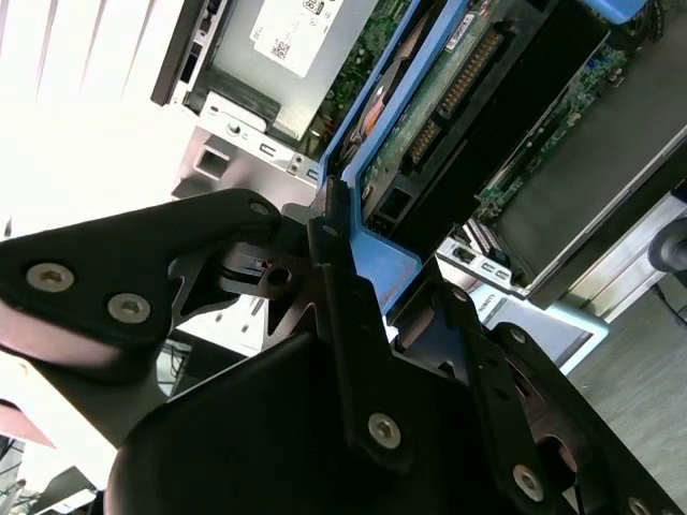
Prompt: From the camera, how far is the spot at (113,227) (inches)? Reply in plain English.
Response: The range from the camera to the spot at (113,227) is 3.2 in.

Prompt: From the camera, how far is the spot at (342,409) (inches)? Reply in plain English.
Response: The range from the camera to the spot at (342,409) is 2.6 in.

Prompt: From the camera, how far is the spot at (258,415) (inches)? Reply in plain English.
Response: The range from the camera to the spot at (258,415) is 2.6 in.

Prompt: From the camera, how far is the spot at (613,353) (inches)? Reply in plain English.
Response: The range from the camera to the spot at (613,353) is 71.2 in.

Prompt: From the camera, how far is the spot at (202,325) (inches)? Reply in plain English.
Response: The range from the camera to the spot at (202,325) is 23.8 in.

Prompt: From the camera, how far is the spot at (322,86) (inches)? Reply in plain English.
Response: The range from the camera to the spot at (322,86) is 11.5 in.

